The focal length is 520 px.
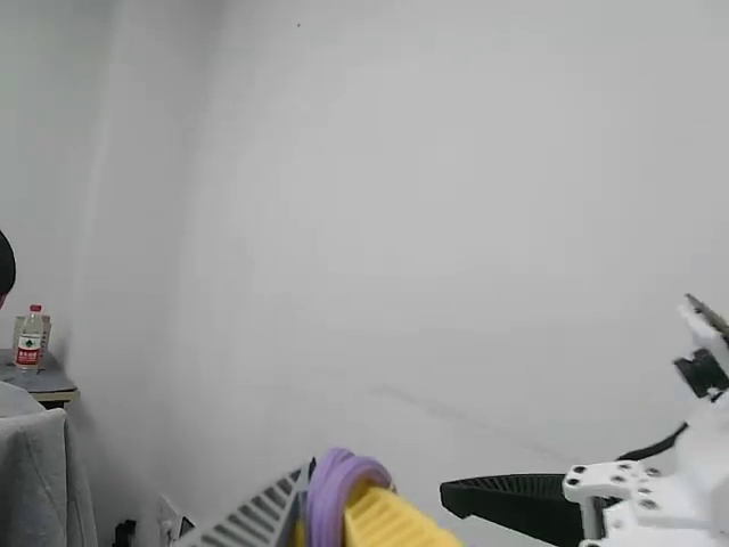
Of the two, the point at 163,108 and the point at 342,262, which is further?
the point at 163,108

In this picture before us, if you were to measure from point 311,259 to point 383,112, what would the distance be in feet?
1.250

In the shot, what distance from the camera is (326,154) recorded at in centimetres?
124.4

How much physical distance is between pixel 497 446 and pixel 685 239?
16.67 inches

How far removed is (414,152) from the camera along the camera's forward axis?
1.037m

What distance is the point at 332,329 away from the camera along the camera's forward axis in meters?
1.182

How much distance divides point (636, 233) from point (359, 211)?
1.893 feet

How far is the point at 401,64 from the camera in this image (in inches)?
42.42

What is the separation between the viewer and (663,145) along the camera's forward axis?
699 millimetres

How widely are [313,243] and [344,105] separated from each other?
0.330 metres

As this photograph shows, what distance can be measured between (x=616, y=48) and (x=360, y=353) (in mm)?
719

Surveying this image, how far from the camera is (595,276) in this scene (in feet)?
2.473

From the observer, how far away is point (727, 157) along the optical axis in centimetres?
64.4

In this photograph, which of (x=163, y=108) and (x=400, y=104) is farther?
(x=163, y=108)

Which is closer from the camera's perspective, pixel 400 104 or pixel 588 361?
pixel 588 361

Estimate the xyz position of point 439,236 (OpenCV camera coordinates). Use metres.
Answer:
(0.163, -0.059, 0.974)

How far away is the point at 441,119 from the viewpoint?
0.983 m

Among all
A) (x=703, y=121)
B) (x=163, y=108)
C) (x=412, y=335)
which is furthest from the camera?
(x=163, y=108)

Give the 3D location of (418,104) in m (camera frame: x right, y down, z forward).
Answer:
(0.131, -0.325, 1.032)

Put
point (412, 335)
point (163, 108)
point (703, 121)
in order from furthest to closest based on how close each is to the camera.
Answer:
point (163, 108) → point (412, 335) → point (703, 121)

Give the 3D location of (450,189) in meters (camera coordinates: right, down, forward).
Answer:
(0.181, -0.144, 0.959)

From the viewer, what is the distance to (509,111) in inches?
34.24

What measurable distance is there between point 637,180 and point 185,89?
1554mm
